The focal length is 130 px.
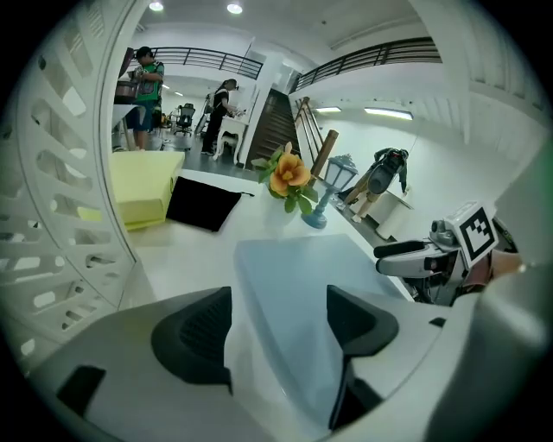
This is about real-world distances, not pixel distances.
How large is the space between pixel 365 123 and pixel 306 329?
4348mm

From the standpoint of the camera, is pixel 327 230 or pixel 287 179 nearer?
pixel 287 179

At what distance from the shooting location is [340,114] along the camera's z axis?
326.1 cm

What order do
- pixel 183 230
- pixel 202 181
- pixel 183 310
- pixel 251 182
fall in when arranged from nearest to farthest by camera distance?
pixel 183 310, pixel 183 230, pixel 202 181, pixel 251 182

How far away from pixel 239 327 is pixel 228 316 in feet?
0.167

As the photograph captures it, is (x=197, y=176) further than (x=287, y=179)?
Yes

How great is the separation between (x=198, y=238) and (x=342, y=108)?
5238 mm

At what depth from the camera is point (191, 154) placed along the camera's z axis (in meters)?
2.037

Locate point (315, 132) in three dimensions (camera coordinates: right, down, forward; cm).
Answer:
(94.5, -228.0, 284.5)

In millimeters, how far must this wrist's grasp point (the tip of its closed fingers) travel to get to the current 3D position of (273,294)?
50

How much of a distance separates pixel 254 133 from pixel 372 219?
2919mm

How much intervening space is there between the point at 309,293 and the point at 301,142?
3887 mm

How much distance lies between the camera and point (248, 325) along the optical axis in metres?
0.111

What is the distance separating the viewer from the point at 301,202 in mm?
208

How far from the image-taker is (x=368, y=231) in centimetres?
199.4

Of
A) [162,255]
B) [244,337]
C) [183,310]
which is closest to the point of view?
[183,310]

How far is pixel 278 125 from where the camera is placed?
3071 mm

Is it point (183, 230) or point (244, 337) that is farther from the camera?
point (183, 230)

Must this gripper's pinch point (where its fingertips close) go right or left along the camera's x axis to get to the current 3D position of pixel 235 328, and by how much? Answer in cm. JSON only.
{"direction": "left", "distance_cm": 5.0}

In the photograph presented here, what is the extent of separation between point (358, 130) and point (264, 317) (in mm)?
4327

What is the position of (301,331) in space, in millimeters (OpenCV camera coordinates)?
(25, 119, 116)

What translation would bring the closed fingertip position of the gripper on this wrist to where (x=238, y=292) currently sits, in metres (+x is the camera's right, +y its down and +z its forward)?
(-0.054, 0.028, 0.027)

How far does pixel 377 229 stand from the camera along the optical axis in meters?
2.082

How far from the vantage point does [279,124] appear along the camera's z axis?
10.179ft

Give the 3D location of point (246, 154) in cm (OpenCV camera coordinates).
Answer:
(-53.5, -114.3, 202.4)

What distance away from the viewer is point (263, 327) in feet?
0.370

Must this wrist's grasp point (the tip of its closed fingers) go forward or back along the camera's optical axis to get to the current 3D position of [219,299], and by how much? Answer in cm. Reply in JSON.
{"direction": "back", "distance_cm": 4.1}
